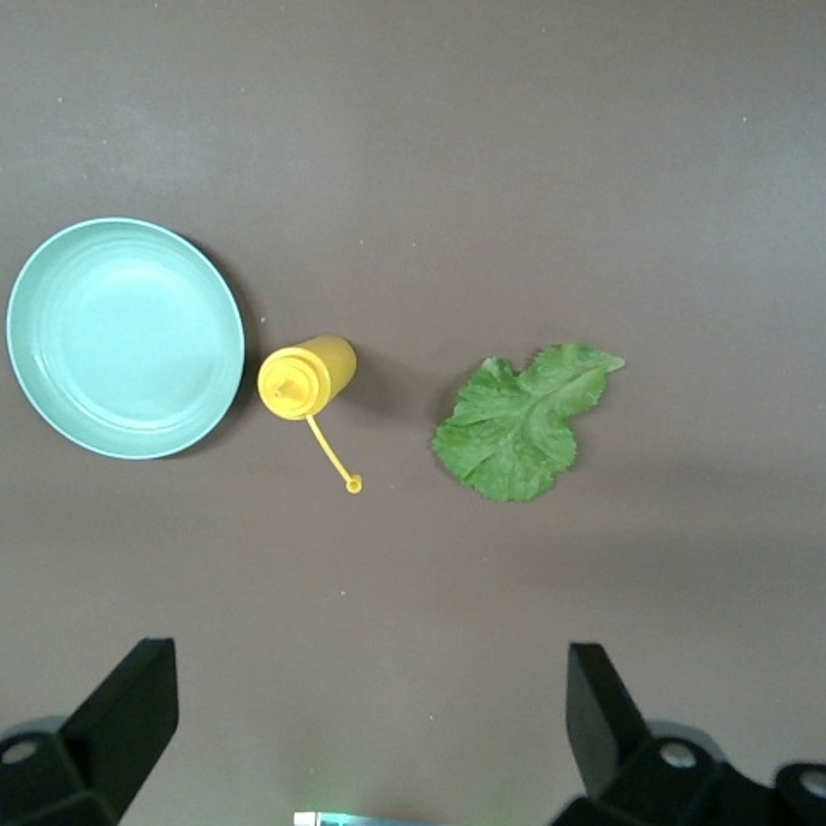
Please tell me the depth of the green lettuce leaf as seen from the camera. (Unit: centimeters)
56.6 cm or so.
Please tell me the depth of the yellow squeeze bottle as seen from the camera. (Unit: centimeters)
41.8 cm or so.
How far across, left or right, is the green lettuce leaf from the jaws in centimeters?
It's 8.4 cm to the right.
